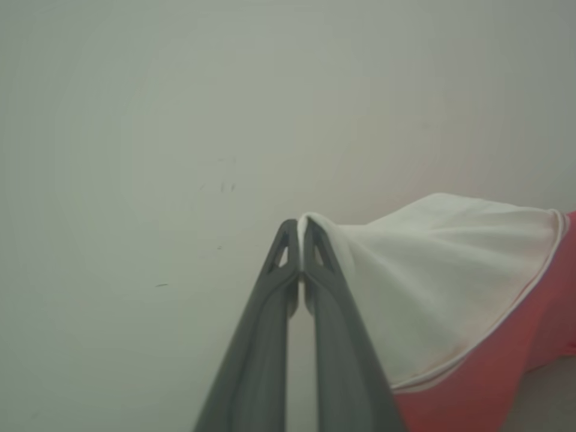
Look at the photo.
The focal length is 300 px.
> 20 inches: is the spot at (346, 134) farther than that from the camera?
no
> How far from the camera would you say the spot at (47, 93) is in inches? Just the number.
12.2
> Let me know whether the spot at (245, 38) is farther from the camera than 19 inches.
no
> What distance is there between the spot at (302, 44) and the spot at (245, 38) in inches? Just the number.
2.4
> The spot at (221, 40) is how far from the camera in inches? Just the number.
12.2
> The spot at (248, 221) — depth in inches? Just the number.
14.9
> Please report the distance between the lens and the spot at (178, 116). Give it in inches. Just the number.
12.8
